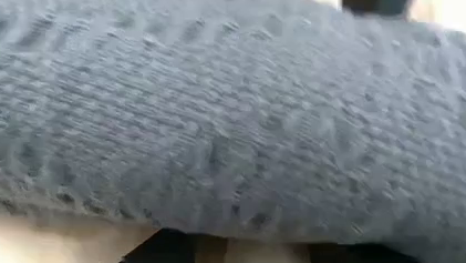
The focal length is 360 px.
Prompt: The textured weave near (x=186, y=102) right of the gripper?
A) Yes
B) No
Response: B

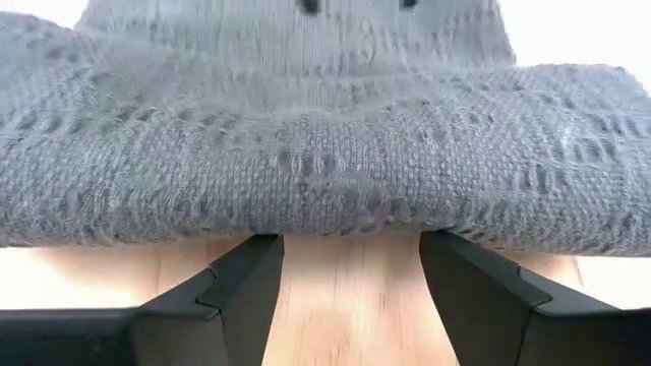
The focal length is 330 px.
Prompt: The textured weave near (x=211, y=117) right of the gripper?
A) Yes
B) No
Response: B

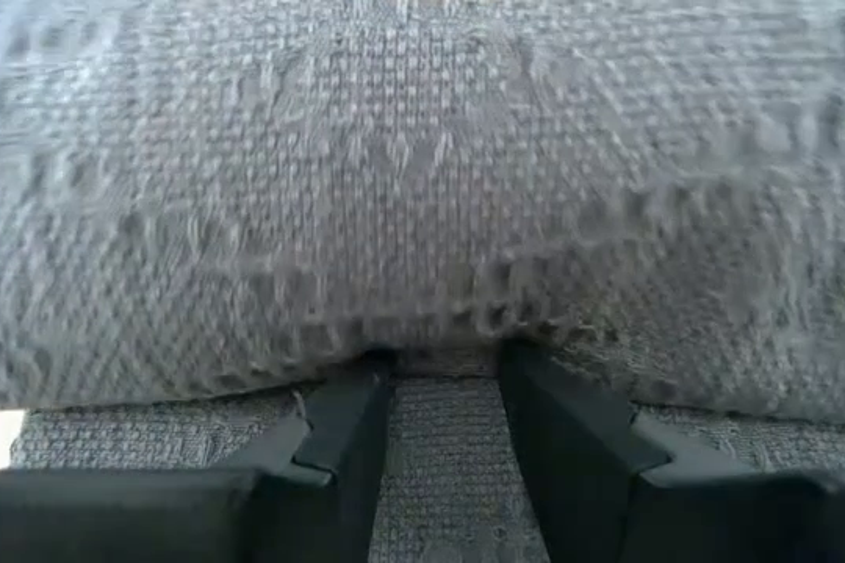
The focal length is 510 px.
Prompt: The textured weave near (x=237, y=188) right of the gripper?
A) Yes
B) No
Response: B

